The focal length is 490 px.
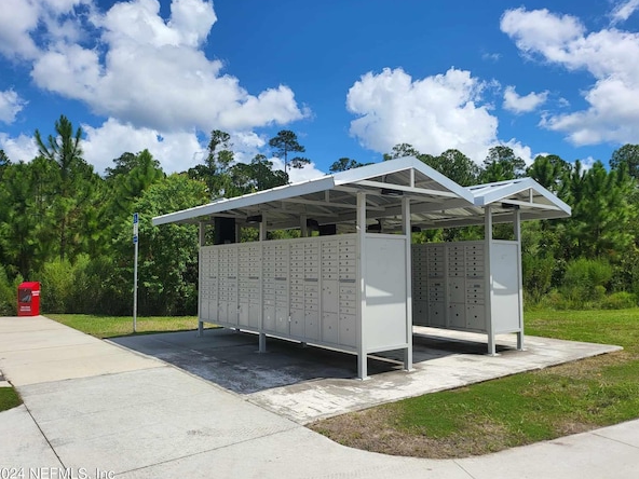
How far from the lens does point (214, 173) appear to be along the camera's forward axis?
45401mm

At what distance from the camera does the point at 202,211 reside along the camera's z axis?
33.2 ft

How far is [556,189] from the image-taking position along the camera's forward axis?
25.3 meters

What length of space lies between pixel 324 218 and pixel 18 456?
800cm

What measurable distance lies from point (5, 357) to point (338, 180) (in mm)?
7327

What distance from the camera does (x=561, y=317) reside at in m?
15.1

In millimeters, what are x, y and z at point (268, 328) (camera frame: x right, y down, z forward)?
(-990, 1721, 9487)

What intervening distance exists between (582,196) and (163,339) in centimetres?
1932

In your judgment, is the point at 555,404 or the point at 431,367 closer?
the point at 555,404

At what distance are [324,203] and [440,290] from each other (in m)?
3.27

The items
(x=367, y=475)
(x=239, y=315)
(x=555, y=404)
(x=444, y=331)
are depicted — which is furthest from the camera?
(x=444, y=331)

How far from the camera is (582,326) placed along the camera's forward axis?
1305 cm

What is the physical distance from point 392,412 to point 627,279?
1935 centimetres

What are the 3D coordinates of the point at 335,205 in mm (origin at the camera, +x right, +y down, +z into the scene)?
(301, -652, 9378)

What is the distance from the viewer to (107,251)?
771 inches

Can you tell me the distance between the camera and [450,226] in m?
11.8

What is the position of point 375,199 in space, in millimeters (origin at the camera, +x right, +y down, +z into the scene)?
(1051, -765, 9243)

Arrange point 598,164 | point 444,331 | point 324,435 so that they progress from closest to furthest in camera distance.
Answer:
point 324,435, point 444,331, point 598,164

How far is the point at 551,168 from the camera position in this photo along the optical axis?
2547 cm

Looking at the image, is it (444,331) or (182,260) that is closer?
(444,331)

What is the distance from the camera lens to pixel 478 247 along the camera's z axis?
9437 millimetres

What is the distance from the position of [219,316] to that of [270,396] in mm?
5192

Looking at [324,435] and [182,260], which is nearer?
[324,435]
